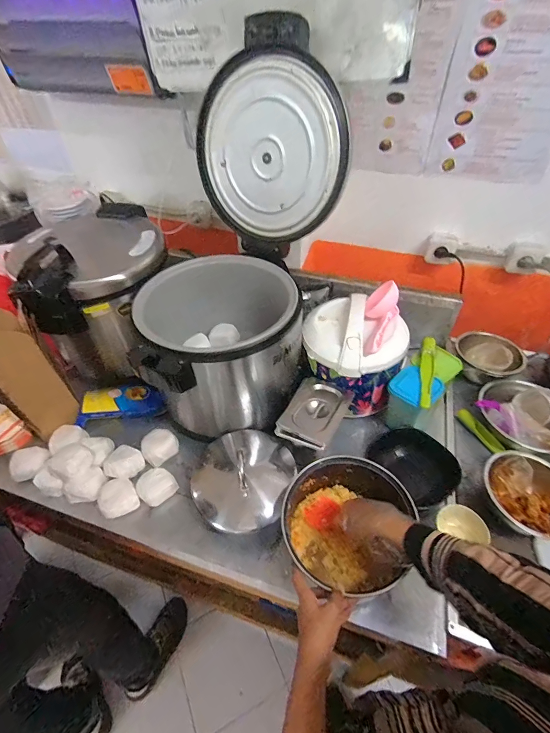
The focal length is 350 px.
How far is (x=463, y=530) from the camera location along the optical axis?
2.230 ft

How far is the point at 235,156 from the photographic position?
79.3 centimetres

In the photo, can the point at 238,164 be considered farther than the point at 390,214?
No

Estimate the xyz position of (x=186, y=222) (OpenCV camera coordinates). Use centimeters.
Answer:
(-32.6, -53.1, 127.9)

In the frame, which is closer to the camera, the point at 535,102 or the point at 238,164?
the point at 238,164

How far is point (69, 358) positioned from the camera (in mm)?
966

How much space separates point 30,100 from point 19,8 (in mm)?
310

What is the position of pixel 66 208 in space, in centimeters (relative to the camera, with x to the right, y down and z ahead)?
(-60.4, -45.8, 99.9)

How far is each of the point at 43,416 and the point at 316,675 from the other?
0.768 metres

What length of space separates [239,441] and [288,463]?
0.494 feet

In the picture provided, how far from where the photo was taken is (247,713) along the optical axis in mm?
1109

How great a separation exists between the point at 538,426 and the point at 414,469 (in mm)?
307

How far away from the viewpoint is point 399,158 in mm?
967

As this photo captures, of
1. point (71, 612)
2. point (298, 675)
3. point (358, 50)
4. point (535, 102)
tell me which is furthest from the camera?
point (71, 612)

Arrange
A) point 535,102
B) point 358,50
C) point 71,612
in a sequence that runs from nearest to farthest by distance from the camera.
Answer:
point 358,50, point 535,102, point 71,612

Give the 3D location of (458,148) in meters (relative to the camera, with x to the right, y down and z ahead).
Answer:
(0.487, -0.578, 0.918)

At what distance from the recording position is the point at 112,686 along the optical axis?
1.104 metres

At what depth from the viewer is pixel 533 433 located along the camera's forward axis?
810 millimetres

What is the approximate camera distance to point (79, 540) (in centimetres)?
132.2

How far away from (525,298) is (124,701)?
1890mm

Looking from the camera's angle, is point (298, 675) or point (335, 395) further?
point (335, 395)

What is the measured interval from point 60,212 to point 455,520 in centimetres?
127.2

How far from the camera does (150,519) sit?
2.460 ft
